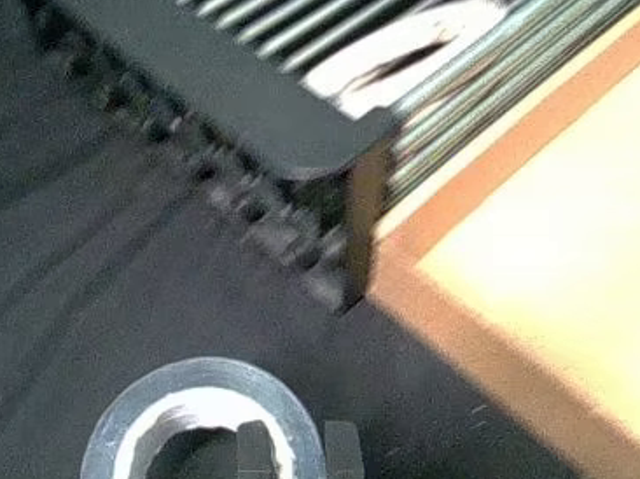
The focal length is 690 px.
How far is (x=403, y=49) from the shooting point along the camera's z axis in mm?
309

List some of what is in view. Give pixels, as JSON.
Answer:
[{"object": "silver tape", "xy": [109, 469]}]

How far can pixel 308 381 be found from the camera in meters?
0.239

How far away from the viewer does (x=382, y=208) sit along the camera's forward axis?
226 millimetres

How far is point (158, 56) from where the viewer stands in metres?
0.213

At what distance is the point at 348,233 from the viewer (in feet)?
0.710

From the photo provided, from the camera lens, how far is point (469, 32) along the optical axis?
0.976 feet

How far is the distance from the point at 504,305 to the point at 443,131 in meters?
0.067

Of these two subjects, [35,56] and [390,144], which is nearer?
[390,144]

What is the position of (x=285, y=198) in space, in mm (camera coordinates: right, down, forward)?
(-13, -15, 253)

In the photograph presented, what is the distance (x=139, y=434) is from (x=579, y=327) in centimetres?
15.6

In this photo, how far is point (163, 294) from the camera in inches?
10.29

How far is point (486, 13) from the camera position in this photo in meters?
0.302

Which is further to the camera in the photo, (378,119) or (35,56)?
(35,56)

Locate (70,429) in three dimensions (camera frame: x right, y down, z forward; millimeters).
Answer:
(-85, 65, 230)

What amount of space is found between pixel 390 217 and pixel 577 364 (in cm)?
8.2

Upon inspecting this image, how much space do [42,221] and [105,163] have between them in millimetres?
39

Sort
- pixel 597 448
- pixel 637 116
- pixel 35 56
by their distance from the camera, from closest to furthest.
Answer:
1. pixel 597 448
2. pixel 637 116
3. pixel 35 56
